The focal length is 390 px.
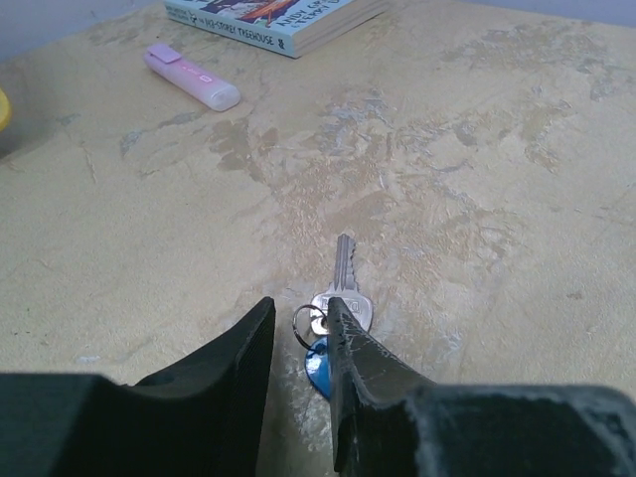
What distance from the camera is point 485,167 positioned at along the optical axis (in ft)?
0.686

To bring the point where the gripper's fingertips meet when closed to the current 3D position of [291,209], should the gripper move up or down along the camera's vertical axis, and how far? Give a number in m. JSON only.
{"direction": "up", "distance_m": 0.042}

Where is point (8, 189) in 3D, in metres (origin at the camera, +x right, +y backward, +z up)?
(-0.192, -0.234, 0.032)

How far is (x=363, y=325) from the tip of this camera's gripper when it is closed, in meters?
0.026

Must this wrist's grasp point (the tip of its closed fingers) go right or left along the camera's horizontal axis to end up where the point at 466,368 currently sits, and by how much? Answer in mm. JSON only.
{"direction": "right", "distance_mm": 60}

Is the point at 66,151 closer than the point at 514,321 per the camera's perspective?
No

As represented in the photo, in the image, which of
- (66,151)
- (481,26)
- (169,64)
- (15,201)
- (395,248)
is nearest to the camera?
(395,248)

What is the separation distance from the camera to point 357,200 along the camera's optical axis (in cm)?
20.0

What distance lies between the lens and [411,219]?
7.41 inches

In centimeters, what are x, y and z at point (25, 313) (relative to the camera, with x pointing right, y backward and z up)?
(-13.3, -17.1, -3.2)

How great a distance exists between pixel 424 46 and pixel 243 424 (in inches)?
12.68

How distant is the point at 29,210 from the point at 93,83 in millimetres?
158

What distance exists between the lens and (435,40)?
0.320 meters

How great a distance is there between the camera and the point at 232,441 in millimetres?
73

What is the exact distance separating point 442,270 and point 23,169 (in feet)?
0.870

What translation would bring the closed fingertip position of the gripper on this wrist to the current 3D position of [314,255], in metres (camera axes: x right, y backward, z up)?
(0.004, -0.030, 0.018)

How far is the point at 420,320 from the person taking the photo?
152 millimetres

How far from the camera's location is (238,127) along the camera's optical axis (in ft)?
0.842

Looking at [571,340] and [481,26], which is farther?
[481,26]

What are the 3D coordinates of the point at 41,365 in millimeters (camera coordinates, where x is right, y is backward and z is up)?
(-113, -153, -49)

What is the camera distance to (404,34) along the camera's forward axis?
33.3 centimetres

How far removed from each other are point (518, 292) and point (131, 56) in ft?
1.241

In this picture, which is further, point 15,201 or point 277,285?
point 15,201

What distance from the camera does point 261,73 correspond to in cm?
30.7

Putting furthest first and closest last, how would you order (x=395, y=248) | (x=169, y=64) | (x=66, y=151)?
1. (x=169, y=64)
2. (x=66, y=151)
3. (x=395, y=248)

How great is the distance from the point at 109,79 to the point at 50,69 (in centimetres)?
7.9

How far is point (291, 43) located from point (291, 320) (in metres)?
0.246
